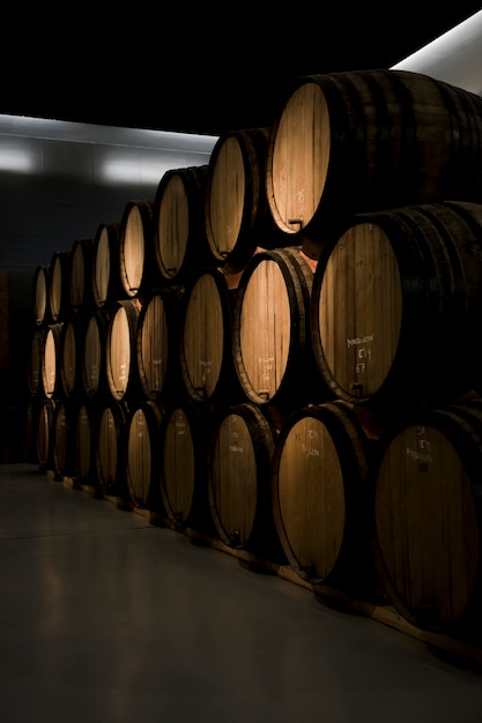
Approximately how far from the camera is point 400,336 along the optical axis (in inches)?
119

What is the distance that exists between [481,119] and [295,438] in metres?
1.67

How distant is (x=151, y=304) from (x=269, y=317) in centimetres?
185

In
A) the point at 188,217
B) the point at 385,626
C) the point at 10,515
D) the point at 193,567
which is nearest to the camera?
the point at 385,626

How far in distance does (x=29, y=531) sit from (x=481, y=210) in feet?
12.0

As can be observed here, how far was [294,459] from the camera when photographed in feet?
12.4

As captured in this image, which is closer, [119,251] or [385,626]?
[385,626]

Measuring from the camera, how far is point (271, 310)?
4.07 metres

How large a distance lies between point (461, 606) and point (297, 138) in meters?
2.23

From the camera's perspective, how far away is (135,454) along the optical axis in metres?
6.01

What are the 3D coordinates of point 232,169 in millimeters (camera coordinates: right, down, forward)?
(-44, -1051, 4598)

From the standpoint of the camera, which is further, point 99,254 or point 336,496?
point 99,254

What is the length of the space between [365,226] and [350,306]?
32cm

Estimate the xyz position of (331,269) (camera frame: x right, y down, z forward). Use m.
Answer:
(0.38, -0.39, 3.55)

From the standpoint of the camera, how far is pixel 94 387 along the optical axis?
285 inches

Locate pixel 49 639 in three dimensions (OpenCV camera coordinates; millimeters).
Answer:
(-719, 1041, 3154)

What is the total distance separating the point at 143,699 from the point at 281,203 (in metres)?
2.38

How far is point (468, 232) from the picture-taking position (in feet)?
9.98

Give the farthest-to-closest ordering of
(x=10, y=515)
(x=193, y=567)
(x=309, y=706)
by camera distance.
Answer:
(x=10, y=515), (x=193, y=567), (x=309, y=706)

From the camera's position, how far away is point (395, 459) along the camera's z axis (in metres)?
3.03

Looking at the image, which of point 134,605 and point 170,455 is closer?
point 134,605

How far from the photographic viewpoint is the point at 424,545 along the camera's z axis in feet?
9.42

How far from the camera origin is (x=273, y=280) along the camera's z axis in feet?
13.3
